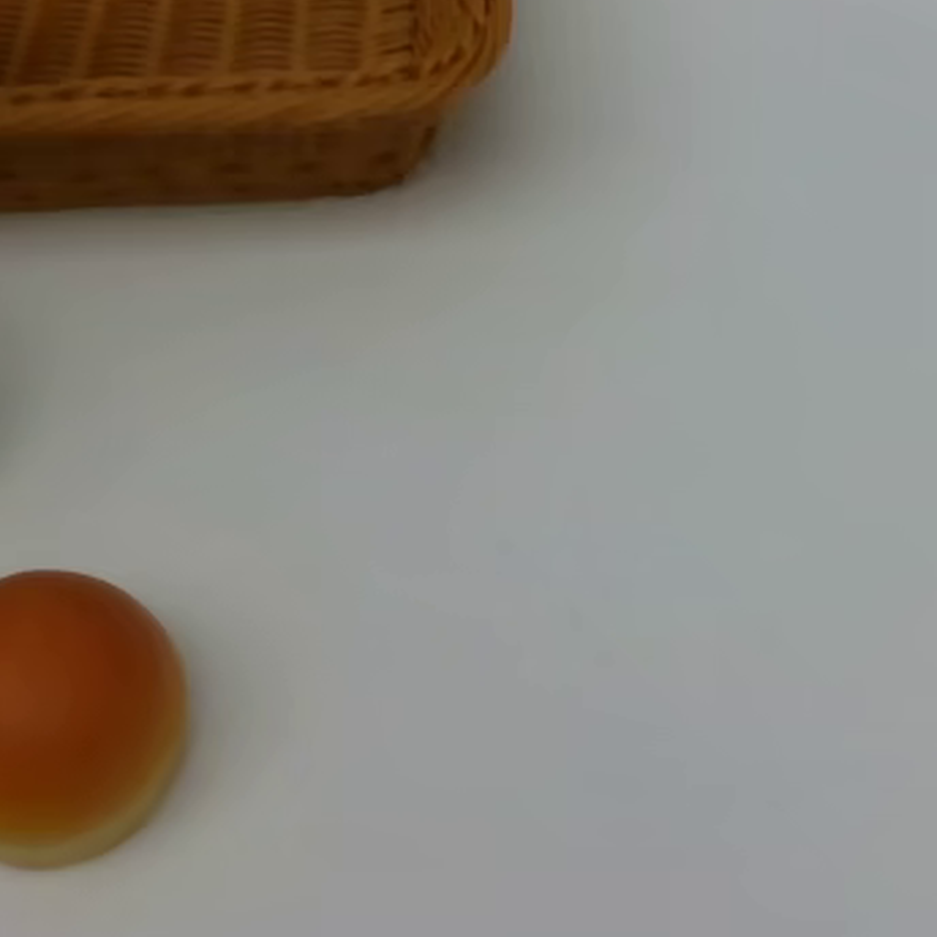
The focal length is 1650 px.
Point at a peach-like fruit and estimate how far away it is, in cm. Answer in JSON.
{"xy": [53, 712], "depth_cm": 37.5}
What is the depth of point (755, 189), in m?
0.553
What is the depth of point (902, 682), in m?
0.429
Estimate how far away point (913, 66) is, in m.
0.594
